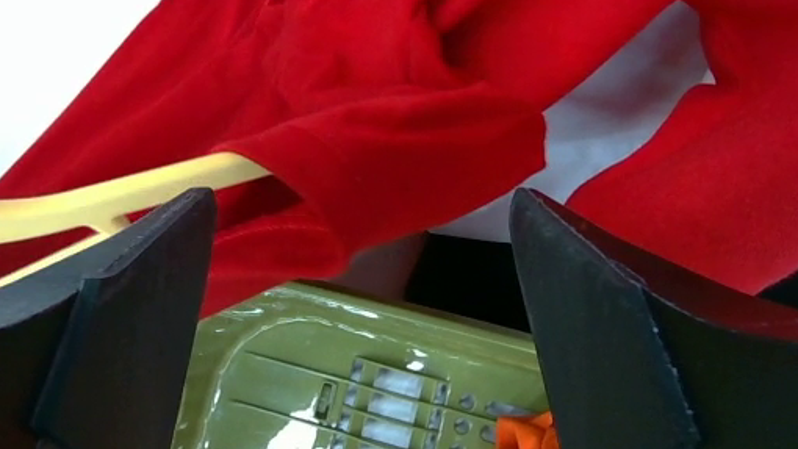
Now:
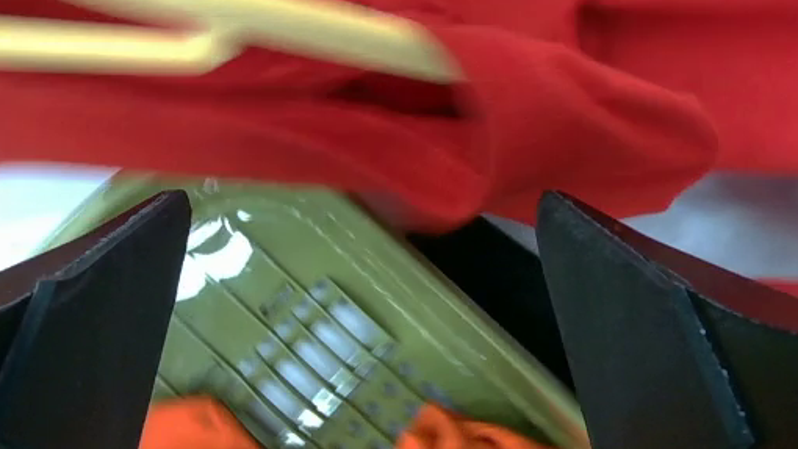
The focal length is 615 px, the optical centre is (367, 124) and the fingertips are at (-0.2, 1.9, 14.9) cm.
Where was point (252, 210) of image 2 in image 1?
[265, 335]
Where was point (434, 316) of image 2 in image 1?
[461, 343]
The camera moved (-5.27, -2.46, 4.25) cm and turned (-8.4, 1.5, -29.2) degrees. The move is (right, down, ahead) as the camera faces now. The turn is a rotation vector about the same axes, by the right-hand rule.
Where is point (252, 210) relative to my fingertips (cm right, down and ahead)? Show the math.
In image 1: (265, 335)
Lens distortion: small
Without the rotation = (265, 335) rotated by (8.4, -1.5, 29.2) degrees = (187, 166)
Shift in x = 187 - 252 = -65 px
Pixels from centre = 187 - 367 = -180 px
Depth = (focal length * move right - pixels from centre * move ahead) / shift = (615 * (-5.27) - (-180) * 4.25) / (-65) = (-3241.05 - (-765)) / (-65) = -2476.05 / (-65) = 38.1 cm
Right of the camera = (x - centre x) * depth / focal length = (252 - 367) * 38.1 / 615 = -7.1 cm
Down from the camera = (y - centre y) * depth / focal length = (210 - 124) * 38.1 / 615 = 5.3 cm
Offset = (right, down, depth) - fingertips = (-7.1, 5.3, 38.1) - (-0.2, 1.9, 14.9) = (-6.9, 3.4, 23.2) cm
Between the fingers? no
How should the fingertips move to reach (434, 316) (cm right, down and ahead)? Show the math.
In image 1: (461, 343)
Lens distortion: small
Without the rotation = (461, 343) rotated by (8.4, -1.5, 29.2) degrees = (350, 262)
Shift in x = 350 - 434 = -84 px
Pixels from centre = 350 - 367 = -17 px
Depth = (focal length * move right - pixels from centre * move ahead) / shift = (615 * (-5.27) - (-17) * 4.25) / (-84) = (-3241.05 - (-72.25)) / (-84) = -3168.8 / (-84) = 37.7 cm
Right of the camera = (x - centre x) * depth / focal length = (434 - 367) * 37.7 / 615 = 4.1 cm
Down from the camera = (y - centre y) * depth / focal length = (316 - 124) * 37.7 / 615 = 11.8 cm
Offset = (right, down, depth) - fingertips = (4.1, 11.8, 37.7) - (-0.2, 1.9, 14.9) = (4.3, 9.9, 22.8) cm
Between the fingers? no
